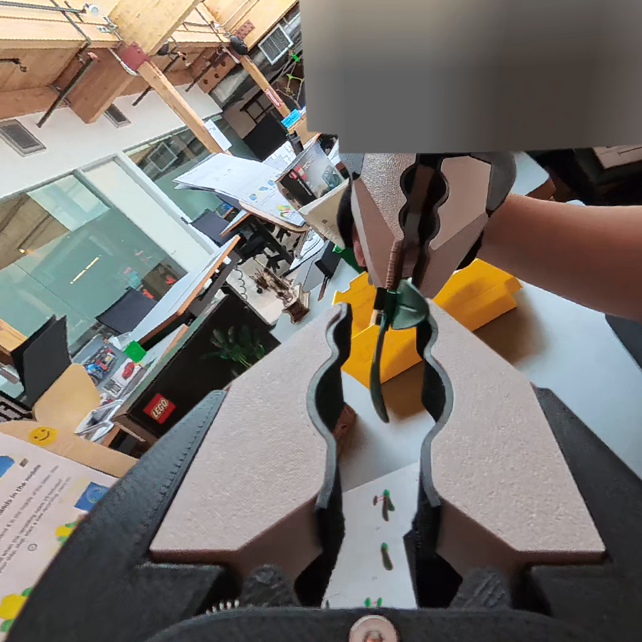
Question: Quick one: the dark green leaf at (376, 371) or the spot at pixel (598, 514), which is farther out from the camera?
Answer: the dark green leaf at (376, 371)

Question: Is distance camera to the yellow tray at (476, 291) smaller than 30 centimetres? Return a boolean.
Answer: false

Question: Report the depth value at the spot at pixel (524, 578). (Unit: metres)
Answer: 0.056 metres

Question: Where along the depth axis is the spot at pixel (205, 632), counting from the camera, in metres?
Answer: 0.052 metres

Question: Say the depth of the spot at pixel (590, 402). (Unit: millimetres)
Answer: 386 millimetres

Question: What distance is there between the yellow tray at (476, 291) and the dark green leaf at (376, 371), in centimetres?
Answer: 44.6 centimetres

